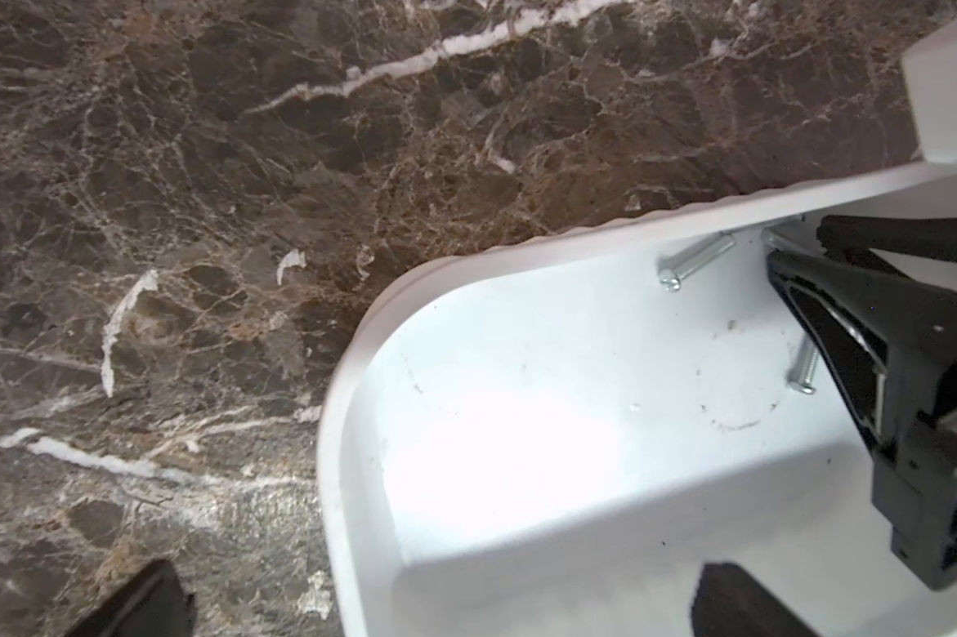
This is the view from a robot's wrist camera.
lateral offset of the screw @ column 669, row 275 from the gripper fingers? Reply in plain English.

Roughly 8.9 cm to the right for the screw @ column 669, row 275.

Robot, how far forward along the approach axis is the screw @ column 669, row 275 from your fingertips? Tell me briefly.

That'd be 13.1 cm.

